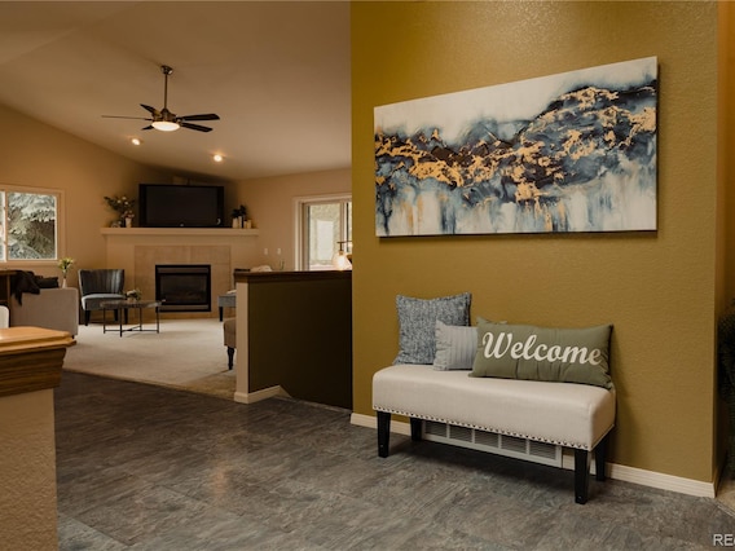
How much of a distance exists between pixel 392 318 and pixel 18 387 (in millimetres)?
2600

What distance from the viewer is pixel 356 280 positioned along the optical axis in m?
3.51

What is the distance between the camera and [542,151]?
2.76m

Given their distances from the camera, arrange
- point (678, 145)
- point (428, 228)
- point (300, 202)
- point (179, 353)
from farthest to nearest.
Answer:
1. point (300, 202)
2. point (179, 353)
3. point (428, 228)
4. point (678, 145)

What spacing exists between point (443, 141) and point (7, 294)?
5443 mm

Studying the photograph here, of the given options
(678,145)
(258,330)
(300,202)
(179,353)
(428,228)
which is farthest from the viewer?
(300,202)

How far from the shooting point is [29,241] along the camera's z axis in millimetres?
8988

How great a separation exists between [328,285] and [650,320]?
2.84 meters

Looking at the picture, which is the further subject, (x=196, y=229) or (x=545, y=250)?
(x=196, y=229)

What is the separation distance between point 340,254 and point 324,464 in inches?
138

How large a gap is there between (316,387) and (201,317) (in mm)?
5673

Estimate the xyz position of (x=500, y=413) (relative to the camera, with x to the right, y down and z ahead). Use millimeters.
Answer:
(604, 628, 2476)

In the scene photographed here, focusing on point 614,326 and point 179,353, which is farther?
point 179,353

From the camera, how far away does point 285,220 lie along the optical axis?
9953mm

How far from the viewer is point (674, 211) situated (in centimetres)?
246

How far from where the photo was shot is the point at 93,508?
2.33m

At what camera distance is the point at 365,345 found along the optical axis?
3.46m

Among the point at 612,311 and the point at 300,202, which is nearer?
the point at 612,311

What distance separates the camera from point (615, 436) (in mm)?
2640

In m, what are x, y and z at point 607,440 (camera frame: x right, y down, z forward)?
(1.17, 0.81, 2.64)

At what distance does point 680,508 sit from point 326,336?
10.2 feet

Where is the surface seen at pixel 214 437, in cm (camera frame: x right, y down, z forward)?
(-91, 96, 326)

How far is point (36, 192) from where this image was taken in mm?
8992
